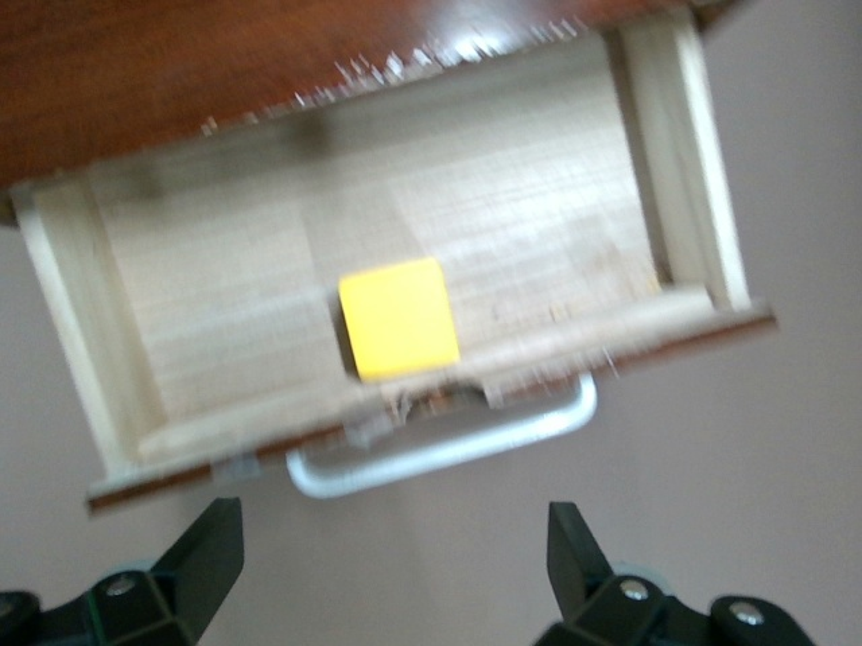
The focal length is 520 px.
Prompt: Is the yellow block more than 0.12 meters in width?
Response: no

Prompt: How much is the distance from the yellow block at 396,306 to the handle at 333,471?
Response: 0.099 meters

